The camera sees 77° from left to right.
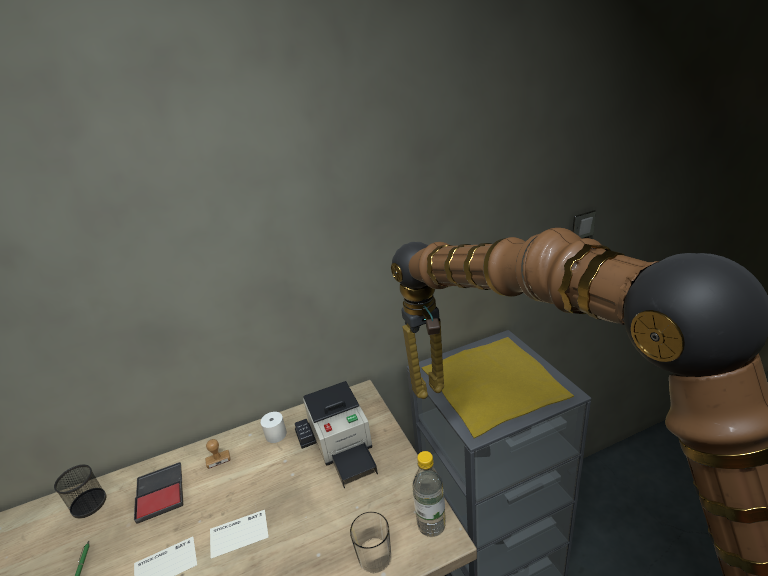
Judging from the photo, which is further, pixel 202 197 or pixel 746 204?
pixel 746 204

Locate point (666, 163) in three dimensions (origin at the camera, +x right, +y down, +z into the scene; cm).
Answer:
(95.1, -41.9, 163.2)

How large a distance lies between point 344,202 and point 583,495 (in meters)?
1.673

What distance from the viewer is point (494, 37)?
1.212m

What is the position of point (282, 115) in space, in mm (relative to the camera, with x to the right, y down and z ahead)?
(-229, -390, 1096)

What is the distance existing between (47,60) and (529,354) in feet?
4.633

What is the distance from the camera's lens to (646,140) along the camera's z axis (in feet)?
5.097

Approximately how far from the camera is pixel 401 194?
4.251 ft

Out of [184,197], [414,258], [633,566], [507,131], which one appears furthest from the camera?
[633,566]

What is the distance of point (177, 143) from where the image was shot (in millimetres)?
1037

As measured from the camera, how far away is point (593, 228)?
5.295 ft

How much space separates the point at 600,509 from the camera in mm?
2002

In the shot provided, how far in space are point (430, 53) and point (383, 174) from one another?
12.04 inches

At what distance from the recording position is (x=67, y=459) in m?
1.245

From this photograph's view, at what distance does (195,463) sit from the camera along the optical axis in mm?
1300

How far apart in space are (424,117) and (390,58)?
166 millimetres

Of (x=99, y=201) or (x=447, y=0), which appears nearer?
(x=99, y=201)

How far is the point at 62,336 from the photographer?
111.3 centimetres

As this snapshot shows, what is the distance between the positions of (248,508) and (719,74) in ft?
6.213

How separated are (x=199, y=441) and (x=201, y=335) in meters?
0.340

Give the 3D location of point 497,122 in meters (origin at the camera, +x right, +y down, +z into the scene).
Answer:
(0.308, -0.449, 1.316)

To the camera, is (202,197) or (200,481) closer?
(202,197)

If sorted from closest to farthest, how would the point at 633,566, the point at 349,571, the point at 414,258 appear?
the point at 414,258
the point at 349,571
the point at 633,566
